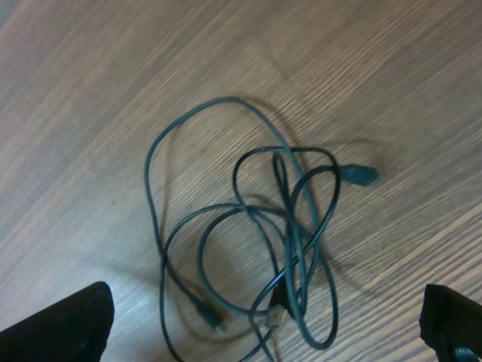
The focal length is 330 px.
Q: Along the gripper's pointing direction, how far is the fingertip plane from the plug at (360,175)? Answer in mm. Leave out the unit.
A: 154
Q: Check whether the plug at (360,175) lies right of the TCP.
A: yes
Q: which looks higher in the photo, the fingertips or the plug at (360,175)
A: the plug at (360,175)
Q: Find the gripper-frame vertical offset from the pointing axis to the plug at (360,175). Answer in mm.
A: 28 down
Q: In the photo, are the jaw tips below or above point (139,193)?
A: below
